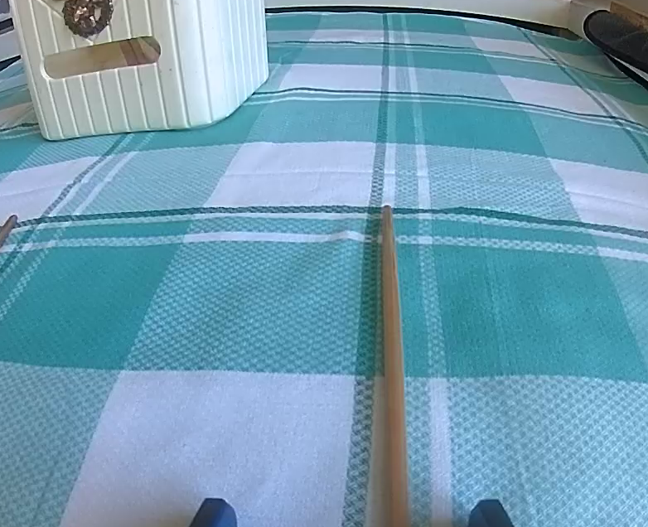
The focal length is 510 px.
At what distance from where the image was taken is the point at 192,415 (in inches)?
5.57

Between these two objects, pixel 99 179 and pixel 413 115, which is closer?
pixel 99 179

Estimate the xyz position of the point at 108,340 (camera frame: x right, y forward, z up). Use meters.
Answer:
(-0.077, 0.169, -0.025)

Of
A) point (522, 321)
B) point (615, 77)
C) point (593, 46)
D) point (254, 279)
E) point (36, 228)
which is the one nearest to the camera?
point (522, 321)

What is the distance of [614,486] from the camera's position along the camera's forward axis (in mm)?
114

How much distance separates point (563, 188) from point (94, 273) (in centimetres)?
22.9

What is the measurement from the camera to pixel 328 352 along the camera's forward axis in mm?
159

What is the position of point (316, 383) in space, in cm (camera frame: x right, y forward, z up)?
(-0.2, 14.9, -3.6)

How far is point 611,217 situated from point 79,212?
0.268 meters

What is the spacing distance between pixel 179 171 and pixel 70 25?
13.9 centimetres

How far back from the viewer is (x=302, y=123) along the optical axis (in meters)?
0.314

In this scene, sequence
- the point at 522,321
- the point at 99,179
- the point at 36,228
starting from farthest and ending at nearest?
the point at 99,179, the point at 36,228, the point at 522,321

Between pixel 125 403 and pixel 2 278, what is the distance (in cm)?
11.5

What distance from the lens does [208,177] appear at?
0.862 feet

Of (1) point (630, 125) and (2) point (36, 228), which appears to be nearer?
(2) point (36, 228)

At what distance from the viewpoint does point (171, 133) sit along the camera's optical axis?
320 millimetres

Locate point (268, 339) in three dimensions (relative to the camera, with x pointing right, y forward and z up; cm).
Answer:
(-1.8, 16.5, -2.5)

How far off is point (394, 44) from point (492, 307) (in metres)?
0.405

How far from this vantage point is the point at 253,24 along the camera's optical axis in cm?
34.1

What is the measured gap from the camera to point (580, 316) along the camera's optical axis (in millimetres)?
169

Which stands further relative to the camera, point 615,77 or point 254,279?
point 615,77

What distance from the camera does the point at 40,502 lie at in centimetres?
11.7

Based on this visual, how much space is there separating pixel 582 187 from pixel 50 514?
276 millimetres
